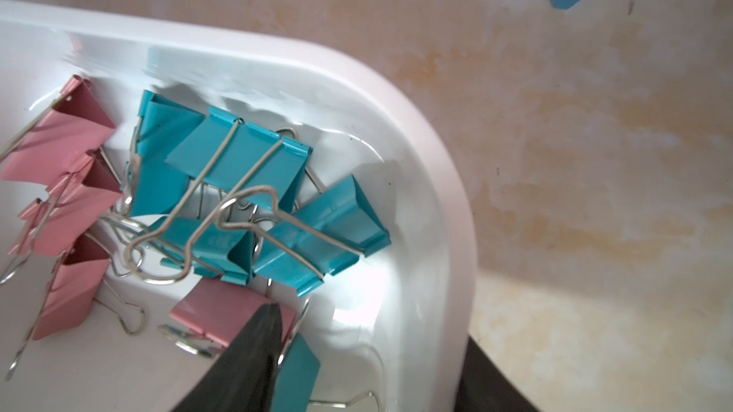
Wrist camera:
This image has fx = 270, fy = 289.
From the hand camera, give the small teal clip at (168, 123)'s vertical offset from the gripper centerline. I need it in millimetres. Reply in plain English.
Should be 48 millimeters up.
What's the z-distance of the pink clip at (76, 127) from the camera? I need it in millimetres. Reply in plain English.
Looks like 142 millimeters.
Move the jaws to point at the pink clip at (76, 127): how far each way? I need it in millimetres. Reply in plain English.
Needs 142 millimeters left and 43 millimeters up to point at the pink clip at (76, 127).
Which way must you shift to be aligned with the small teal clip at (168, 123): left or right? Reply in plain English.
Confirmed: left.
